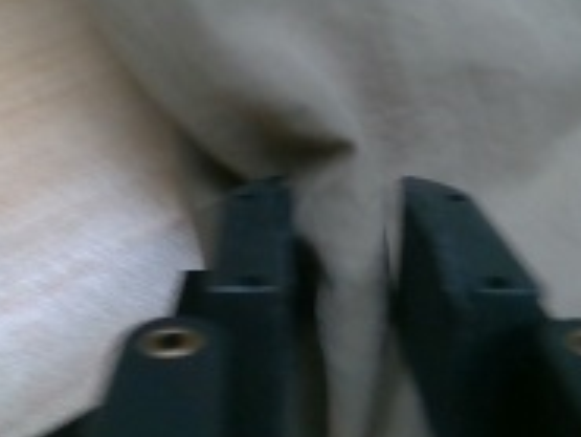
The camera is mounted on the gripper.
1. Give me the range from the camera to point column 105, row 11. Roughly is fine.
119mm.
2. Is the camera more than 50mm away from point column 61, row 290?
Yes.
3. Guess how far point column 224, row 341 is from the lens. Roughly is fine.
70mm.
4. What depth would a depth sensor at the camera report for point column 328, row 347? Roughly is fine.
92mm.
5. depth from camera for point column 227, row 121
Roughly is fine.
107mm.
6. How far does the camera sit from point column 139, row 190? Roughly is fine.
121mm.
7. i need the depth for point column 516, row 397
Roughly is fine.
76mm.
